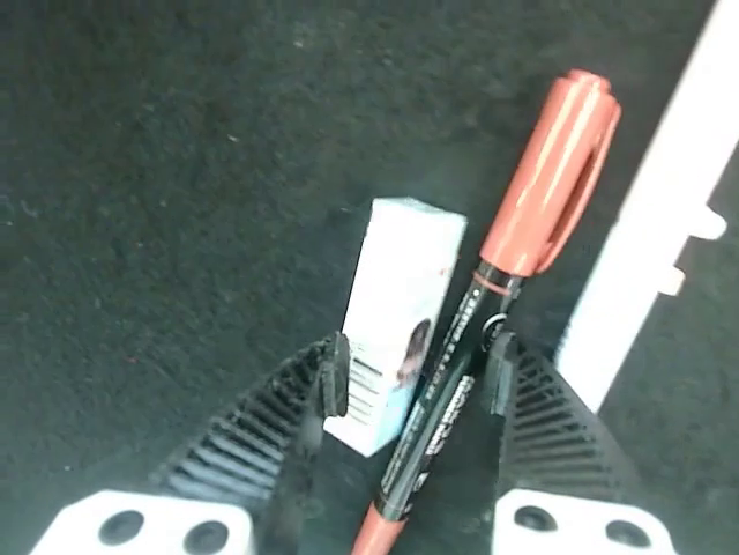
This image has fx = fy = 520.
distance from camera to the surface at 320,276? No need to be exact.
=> 0.16 m
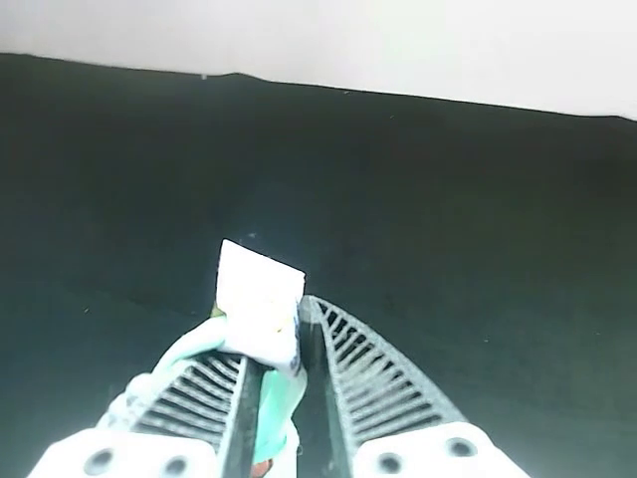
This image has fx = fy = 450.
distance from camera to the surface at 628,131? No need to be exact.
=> 0.44 m
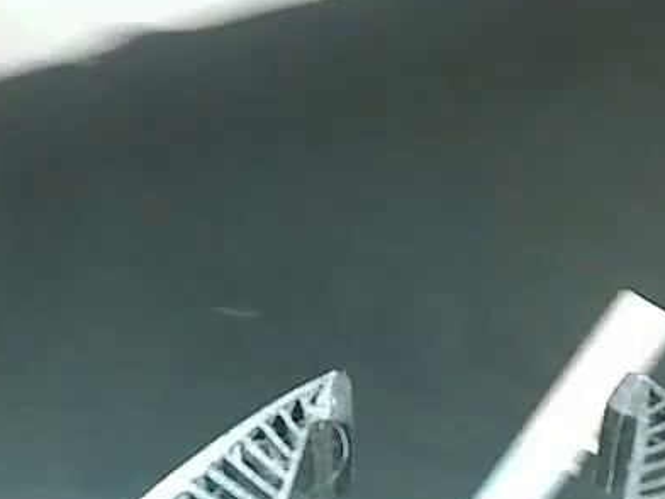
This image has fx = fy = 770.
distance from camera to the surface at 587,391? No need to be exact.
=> 0.34 m
